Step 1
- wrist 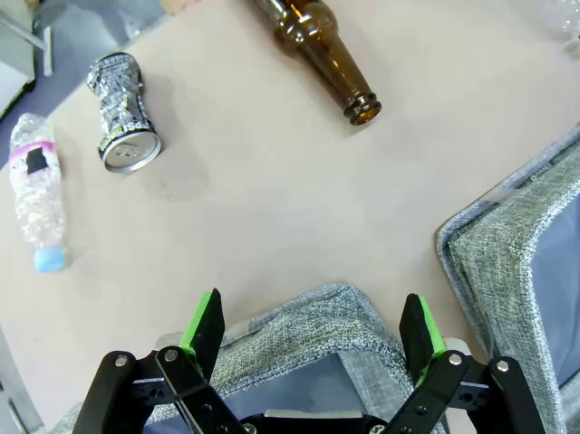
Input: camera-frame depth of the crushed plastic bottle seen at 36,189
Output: 26.7 cm
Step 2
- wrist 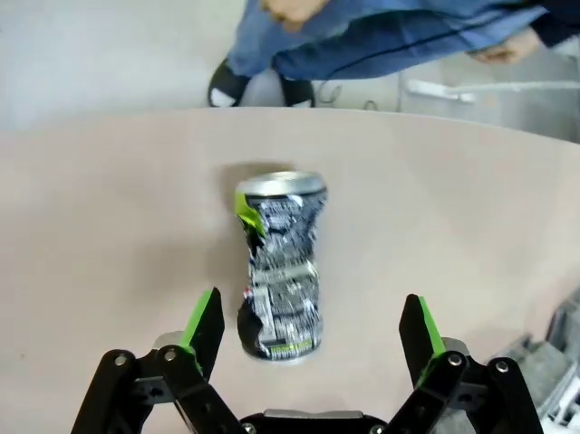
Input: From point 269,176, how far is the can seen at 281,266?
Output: 4.9 cm
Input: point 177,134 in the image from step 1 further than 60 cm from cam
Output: no
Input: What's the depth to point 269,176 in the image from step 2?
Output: 17.0 cm
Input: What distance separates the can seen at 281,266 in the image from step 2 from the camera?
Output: 17.9 cm
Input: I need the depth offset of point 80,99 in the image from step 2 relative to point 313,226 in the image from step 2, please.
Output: 62.7 cm
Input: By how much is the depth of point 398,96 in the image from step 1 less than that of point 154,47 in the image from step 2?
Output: 62.6 cm
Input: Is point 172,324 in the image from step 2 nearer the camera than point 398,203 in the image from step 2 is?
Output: yes
